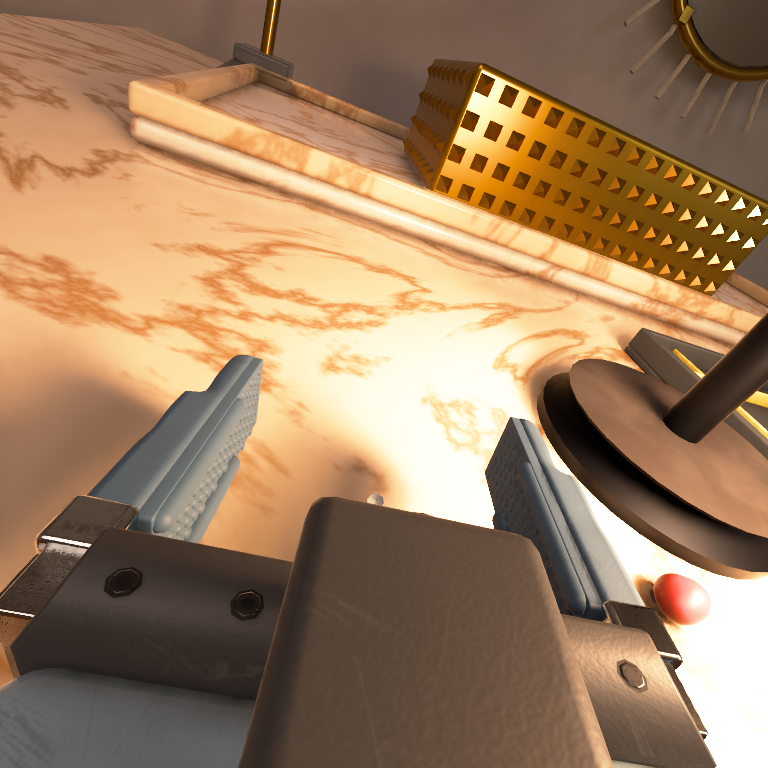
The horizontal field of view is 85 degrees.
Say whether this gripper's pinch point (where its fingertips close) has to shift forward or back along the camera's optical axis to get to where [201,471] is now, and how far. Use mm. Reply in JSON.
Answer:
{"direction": "back", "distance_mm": 60}

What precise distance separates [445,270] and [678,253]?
1.597 ft

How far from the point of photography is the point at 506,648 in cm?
4.2

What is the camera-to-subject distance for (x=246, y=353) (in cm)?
22.1

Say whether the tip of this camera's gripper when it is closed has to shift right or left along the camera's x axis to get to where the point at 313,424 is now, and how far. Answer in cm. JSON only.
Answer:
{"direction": "left", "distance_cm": 3.2}

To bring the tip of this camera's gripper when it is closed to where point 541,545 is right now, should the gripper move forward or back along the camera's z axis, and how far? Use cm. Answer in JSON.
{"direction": "back", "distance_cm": 4.5}

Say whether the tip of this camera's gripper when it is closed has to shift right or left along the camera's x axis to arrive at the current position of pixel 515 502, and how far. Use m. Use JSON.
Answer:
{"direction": "right", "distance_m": 0.043}

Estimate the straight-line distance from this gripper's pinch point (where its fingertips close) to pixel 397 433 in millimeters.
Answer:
57

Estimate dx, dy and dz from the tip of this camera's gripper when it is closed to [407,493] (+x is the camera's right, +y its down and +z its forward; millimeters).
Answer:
(11, 35, 27)

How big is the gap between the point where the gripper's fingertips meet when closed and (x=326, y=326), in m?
0.128

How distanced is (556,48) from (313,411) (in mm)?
1931

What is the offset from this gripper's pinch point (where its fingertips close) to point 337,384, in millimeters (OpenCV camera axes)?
(-24, -13, 69)

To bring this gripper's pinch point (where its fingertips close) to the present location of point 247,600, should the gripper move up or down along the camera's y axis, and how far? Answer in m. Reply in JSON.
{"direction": "down", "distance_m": 0.019}

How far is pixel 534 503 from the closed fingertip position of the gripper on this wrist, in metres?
0.063

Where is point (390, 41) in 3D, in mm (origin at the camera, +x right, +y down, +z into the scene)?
(23, -1209, 1481)

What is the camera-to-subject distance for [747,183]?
188.7cm

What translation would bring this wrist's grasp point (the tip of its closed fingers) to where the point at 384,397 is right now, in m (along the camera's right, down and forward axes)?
(0.001, -0.006, 0.075)

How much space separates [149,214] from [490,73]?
44.6cm

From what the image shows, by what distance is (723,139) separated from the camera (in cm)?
176.6

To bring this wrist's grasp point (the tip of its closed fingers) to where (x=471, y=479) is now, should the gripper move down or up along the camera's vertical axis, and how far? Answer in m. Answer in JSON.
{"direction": "down", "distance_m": 0.034}
